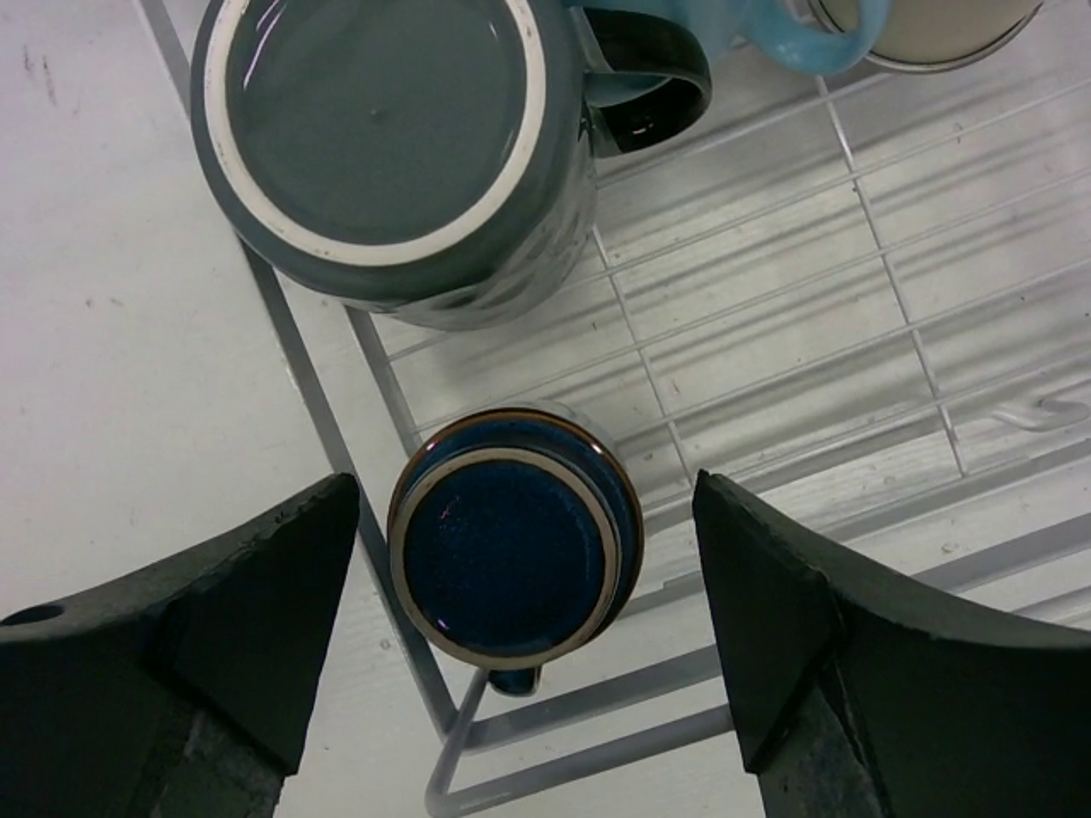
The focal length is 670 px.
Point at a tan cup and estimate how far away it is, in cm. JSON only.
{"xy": [929, 34], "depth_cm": 19.0}
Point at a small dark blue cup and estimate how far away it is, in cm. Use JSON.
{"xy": [517, 524], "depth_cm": 14.6}
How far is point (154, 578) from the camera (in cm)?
9.1
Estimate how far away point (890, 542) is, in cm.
26.3
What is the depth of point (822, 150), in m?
0.255
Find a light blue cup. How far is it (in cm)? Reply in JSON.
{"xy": [805, 50], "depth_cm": 19.3}
